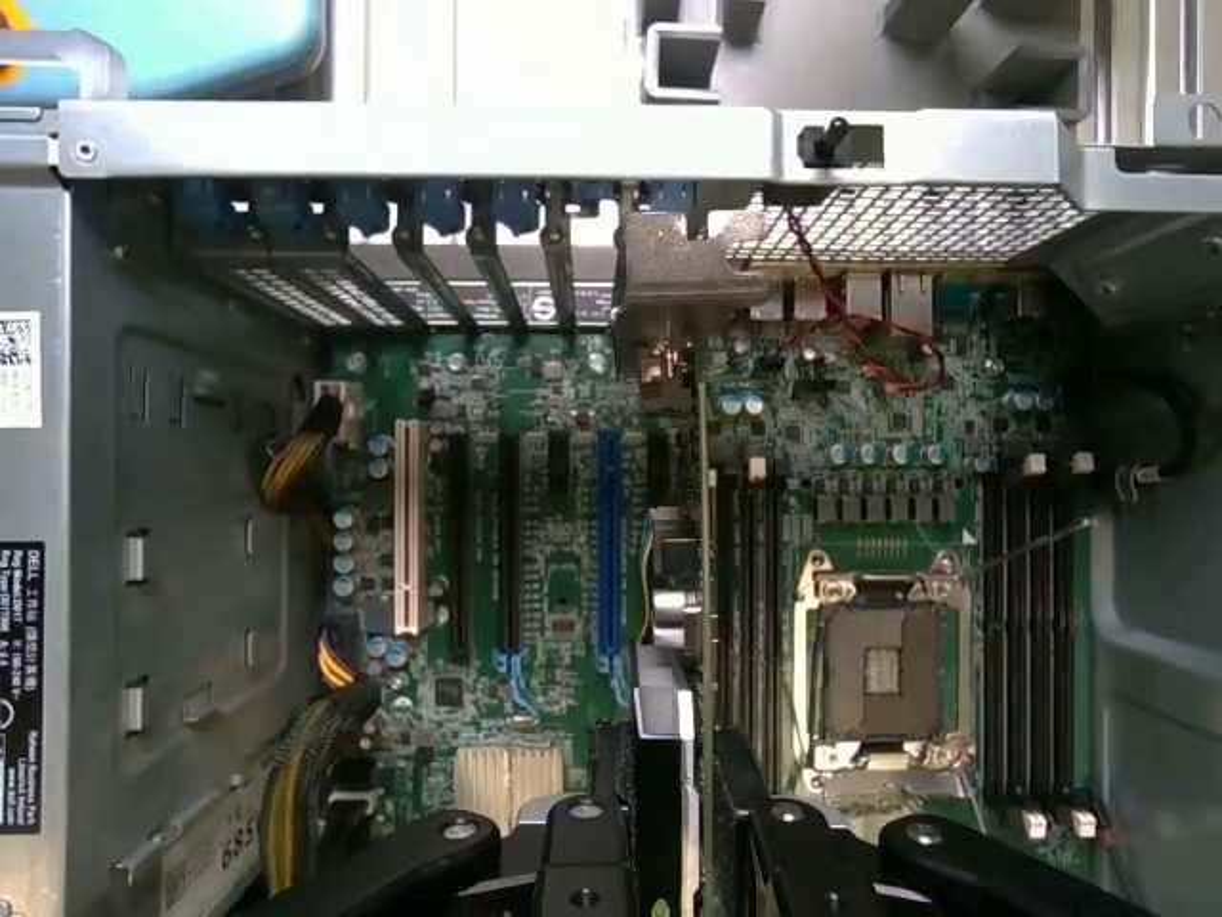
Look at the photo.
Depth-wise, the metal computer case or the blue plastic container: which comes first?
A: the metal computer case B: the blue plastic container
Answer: A
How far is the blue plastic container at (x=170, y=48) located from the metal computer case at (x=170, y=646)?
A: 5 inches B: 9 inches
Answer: B
